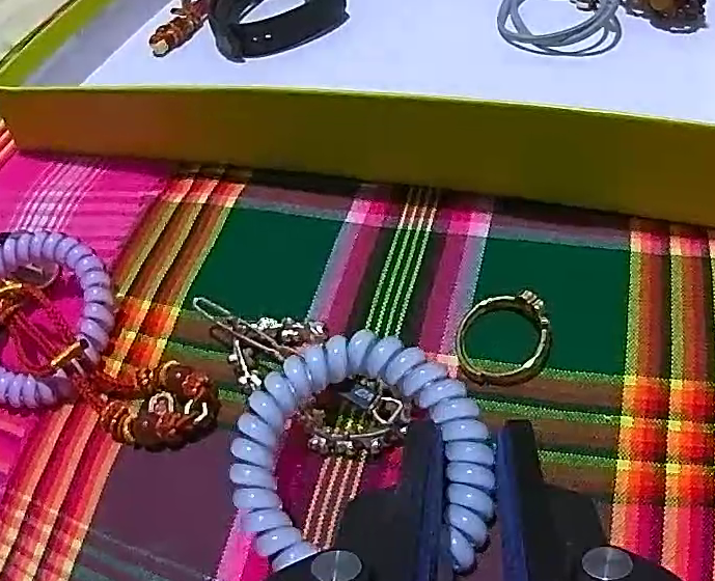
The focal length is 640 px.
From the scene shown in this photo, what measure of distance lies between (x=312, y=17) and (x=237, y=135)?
0.078 m

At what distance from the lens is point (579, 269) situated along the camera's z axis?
14.8 cm

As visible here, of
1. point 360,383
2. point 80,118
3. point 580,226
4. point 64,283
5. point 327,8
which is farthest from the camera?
point 327,8

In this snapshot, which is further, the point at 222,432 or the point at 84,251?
the point at 84,251

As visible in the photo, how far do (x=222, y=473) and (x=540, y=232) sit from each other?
0.318 feet

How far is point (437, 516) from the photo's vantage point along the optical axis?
9.4 cm

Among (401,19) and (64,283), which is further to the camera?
(401,19)

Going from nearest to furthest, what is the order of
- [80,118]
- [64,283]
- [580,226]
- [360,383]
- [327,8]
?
[360,383] → [580,226] → [64,283] → [80,118] → [327,8]

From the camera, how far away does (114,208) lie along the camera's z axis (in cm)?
20.1

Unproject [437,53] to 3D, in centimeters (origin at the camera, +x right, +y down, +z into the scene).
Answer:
(2.7, -8.4, 21.6)

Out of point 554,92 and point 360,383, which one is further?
point 554,92

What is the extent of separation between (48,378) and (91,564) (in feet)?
0.167

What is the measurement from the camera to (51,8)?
1.796 feet

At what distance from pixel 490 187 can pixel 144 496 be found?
115 mm

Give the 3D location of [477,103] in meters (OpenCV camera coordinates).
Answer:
(0.027, -0.044, 0.142)

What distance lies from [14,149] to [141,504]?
0.608 feet

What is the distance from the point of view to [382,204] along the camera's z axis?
0.576 ft

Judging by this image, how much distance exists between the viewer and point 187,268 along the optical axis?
17.7 cm

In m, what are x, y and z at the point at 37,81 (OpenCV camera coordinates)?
(-0.142, -0.088, 0.243)

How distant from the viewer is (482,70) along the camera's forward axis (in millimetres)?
204

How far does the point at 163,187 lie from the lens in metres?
0.202

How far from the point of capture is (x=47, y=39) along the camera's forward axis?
0.244m
